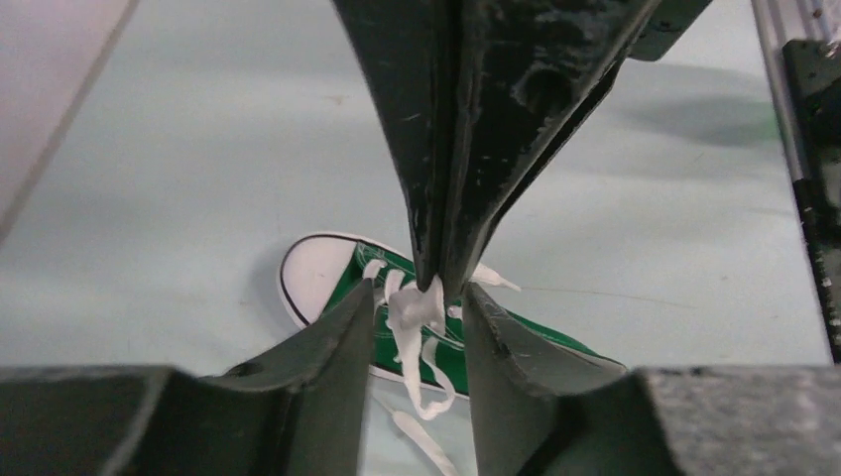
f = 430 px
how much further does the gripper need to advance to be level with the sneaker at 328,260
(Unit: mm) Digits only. 111
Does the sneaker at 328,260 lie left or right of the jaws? left
